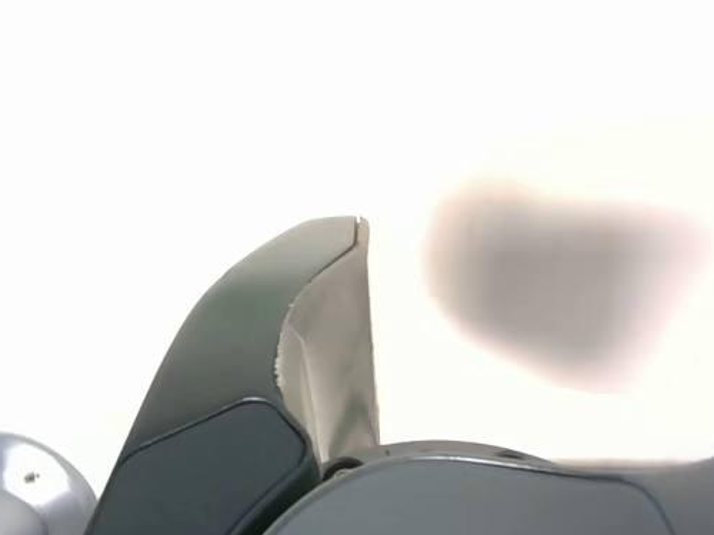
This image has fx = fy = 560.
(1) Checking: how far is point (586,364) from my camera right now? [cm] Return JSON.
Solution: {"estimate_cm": 27}
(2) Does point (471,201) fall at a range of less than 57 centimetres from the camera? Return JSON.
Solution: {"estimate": true}
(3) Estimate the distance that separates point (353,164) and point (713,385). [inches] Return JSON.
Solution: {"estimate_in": 8}
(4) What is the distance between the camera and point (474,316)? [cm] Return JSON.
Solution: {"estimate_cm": 27}
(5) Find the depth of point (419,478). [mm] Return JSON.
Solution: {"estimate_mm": 60}
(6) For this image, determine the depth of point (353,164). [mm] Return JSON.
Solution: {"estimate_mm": 257}
